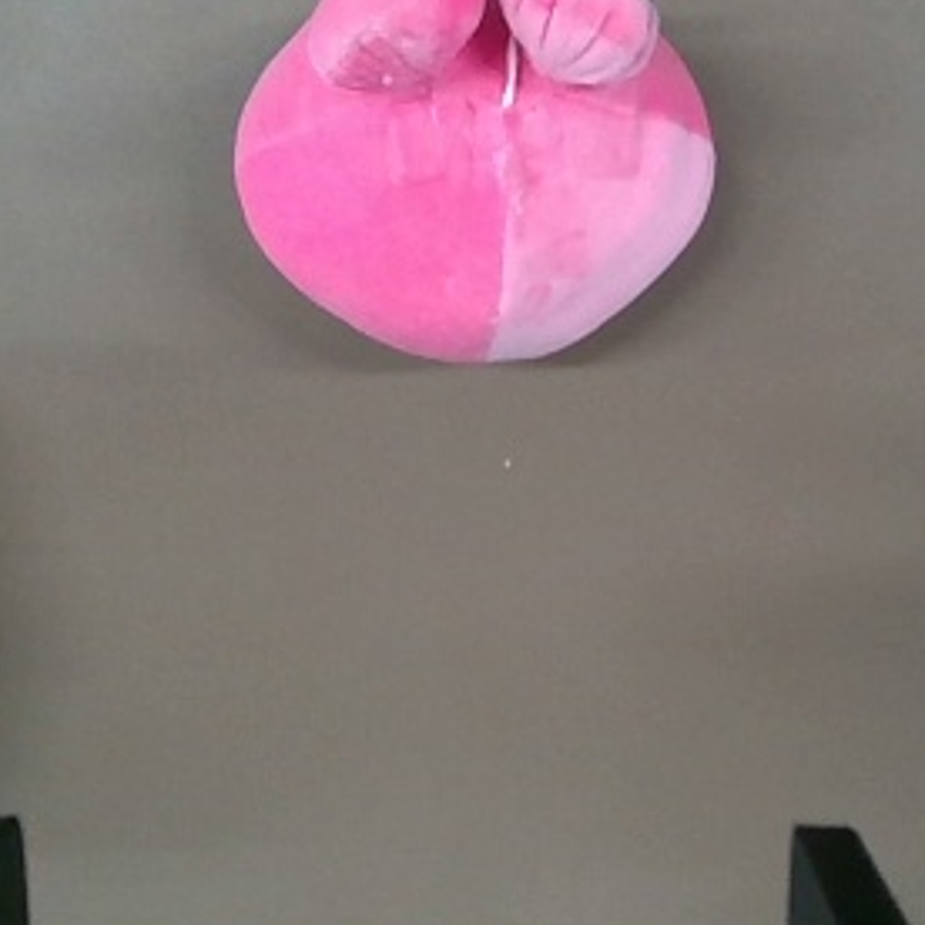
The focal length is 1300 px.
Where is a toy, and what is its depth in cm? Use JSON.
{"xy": [474, 165], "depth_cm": 45.4}
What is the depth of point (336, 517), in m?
0.61
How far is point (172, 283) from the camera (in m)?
0.59
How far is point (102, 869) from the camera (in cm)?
64.9
